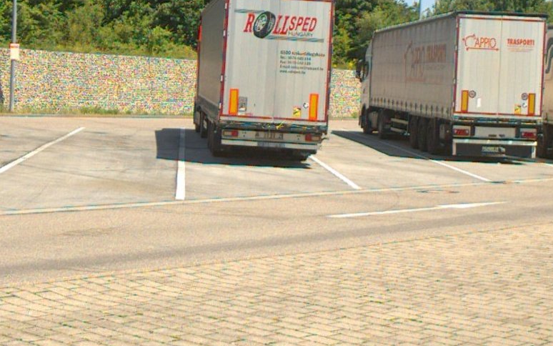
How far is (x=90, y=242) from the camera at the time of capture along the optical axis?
40.8 feet

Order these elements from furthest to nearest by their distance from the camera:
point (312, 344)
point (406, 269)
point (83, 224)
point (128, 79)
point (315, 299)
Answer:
point (128, 79)
point (83, 224)
point (406, 269)
point (315, 299)
point (312, 344)

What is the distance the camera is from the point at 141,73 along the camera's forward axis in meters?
53.8

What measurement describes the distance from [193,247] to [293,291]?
11.4 feet

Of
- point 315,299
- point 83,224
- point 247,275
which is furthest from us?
point 83,224

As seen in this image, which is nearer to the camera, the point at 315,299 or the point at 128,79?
the point at 315,299

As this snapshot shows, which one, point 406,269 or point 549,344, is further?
point 406,269

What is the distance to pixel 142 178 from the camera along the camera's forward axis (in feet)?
72.9

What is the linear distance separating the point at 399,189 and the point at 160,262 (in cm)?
1229

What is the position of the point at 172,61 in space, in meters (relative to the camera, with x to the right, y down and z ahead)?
(-5.01, -5.13, 55.35)

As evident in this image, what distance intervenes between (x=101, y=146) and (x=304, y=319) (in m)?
23.5

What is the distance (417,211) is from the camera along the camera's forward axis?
57.5 ft

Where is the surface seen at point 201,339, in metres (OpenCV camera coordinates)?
(-0.45, 0.95, 6.96)

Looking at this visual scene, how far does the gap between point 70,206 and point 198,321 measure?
10.0 meters

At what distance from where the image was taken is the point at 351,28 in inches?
2789

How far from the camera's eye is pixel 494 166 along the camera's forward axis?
101ft

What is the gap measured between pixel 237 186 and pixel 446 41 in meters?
13.7

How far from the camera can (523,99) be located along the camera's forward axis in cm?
3254

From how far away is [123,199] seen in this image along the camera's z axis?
18.5 metres

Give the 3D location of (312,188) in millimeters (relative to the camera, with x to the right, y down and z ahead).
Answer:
(685, 273, 22262)

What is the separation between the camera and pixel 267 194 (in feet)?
66.7

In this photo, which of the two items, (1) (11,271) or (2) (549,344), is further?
(1) (11,271)

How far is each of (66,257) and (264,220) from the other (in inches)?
194
